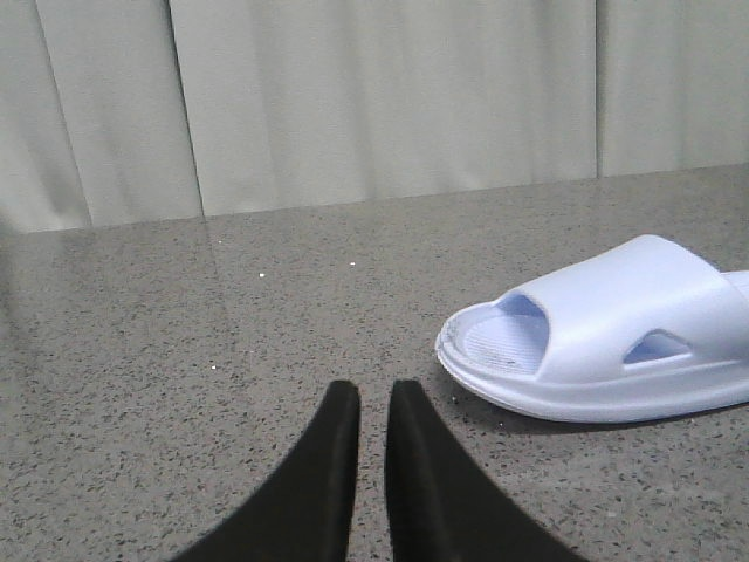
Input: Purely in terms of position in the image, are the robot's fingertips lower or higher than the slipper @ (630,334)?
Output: lower
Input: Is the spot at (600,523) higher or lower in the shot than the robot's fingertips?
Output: lower
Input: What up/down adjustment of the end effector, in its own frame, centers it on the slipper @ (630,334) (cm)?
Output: down: 4.6
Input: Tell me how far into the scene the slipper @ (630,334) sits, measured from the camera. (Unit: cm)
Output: 24.9
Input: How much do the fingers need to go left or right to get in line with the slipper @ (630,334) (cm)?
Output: right: 11.1
